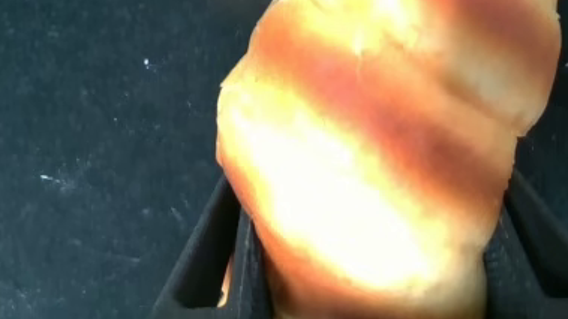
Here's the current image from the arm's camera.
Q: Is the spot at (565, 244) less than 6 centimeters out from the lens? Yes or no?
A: No
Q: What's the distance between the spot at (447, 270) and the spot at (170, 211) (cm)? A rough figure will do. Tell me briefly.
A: Around 8 centimeters.
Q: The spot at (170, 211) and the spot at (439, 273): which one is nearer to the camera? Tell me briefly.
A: The spot at (439, 273).
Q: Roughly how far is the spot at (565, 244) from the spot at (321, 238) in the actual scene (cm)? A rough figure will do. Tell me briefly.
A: About 4 centimeters apart.
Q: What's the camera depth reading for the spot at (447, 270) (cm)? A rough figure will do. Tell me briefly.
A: Estimated at 8 centimeters.
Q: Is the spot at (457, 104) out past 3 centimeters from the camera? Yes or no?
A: Yes
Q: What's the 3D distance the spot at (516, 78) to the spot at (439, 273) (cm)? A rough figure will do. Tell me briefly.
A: Around 3 centimeters.
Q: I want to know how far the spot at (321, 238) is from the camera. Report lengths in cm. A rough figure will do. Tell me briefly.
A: Around 8 centimeters.
